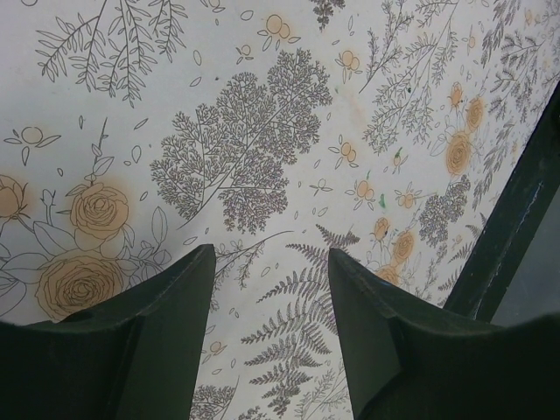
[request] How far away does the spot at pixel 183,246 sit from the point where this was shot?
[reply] 198 mm
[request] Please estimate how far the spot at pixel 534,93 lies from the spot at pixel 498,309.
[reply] 273 mm
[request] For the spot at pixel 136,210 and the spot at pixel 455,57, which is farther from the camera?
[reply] the spot at pixel 455,57
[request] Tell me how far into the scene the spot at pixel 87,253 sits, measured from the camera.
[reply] 171 mm
